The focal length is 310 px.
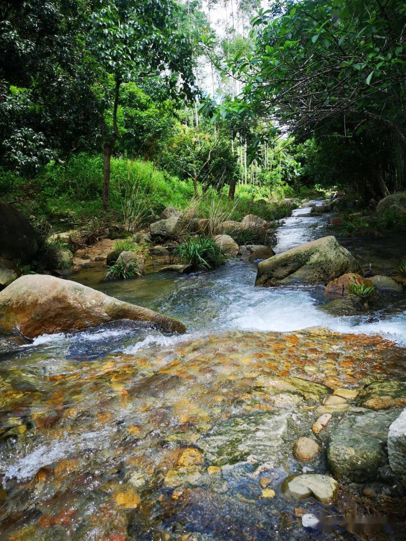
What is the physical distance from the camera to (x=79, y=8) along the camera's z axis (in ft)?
28.1

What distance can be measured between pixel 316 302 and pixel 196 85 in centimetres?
729

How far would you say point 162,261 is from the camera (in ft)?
26.4

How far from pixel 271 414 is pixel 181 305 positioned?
3.00 m

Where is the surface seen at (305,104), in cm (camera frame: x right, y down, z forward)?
(132, -213, 404)

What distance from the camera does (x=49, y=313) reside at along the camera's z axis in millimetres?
3525

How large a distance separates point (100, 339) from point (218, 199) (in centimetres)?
953

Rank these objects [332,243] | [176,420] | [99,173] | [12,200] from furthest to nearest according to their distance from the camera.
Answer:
[99,173] → [12,200] → [332,243] → [176,420]

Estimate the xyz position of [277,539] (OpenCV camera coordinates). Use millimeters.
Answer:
(282, 1018, 1188)

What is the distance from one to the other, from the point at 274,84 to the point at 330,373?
10.3ft

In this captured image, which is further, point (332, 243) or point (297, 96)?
point (332, 243)

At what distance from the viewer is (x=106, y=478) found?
153cm

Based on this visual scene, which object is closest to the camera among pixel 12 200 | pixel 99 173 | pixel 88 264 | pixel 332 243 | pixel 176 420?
pixel 176 420

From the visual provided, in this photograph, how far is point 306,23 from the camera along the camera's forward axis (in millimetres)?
3148

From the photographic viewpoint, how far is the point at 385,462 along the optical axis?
1.38 m

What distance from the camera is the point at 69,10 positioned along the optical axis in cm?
855

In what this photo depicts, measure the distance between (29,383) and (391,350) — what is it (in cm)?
300

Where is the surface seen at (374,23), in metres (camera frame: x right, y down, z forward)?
(1.64, -2.36, 3.01)

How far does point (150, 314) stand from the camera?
3.82 meters

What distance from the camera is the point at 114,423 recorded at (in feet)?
6.29

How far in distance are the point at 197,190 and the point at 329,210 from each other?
7507 mm

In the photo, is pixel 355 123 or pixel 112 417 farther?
pixel 355 123

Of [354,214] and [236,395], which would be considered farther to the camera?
[354,214]
